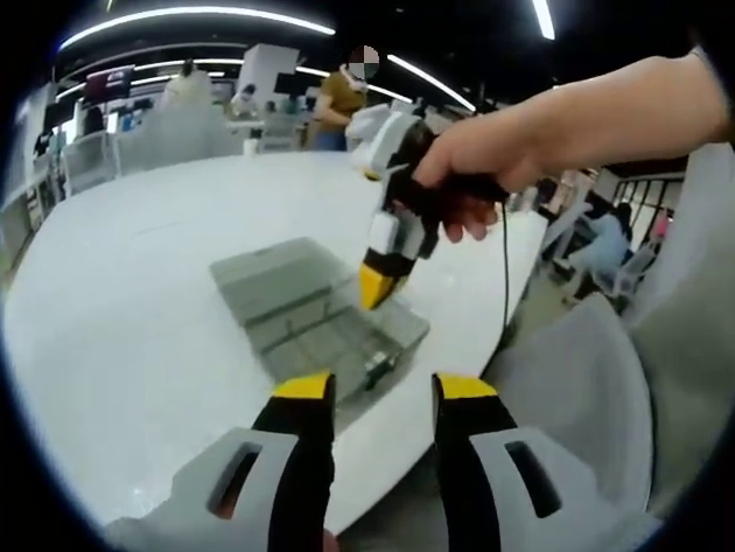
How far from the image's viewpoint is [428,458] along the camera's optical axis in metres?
0.187

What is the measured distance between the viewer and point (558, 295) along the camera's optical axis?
83.72 inches

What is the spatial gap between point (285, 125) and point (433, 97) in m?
3.212

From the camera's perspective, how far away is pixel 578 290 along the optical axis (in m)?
2.042

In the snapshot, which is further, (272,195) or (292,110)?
(292,110)

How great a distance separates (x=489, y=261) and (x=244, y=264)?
0.516 metres

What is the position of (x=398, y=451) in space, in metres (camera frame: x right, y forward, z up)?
(0.026, 0.187, -0.162)

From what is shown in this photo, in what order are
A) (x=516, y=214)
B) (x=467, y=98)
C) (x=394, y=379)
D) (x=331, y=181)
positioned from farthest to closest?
1. (x=467, y=98)
2. (x=516, y=214)
3. (x=331, y=181)
4. (x=394, y=379)

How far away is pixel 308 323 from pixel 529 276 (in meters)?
0.554

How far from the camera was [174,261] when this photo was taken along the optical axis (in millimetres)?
315

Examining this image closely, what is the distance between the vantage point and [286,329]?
0.862 feet

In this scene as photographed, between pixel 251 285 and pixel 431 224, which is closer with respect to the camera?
pixel 431 224

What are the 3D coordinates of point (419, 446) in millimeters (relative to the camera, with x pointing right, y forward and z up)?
(47, 193, -163)

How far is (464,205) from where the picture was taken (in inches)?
8.00

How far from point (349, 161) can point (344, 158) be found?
7.7 centimetres

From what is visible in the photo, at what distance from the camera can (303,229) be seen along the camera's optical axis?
479mm

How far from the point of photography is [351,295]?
323 mm

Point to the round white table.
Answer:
(124,301)
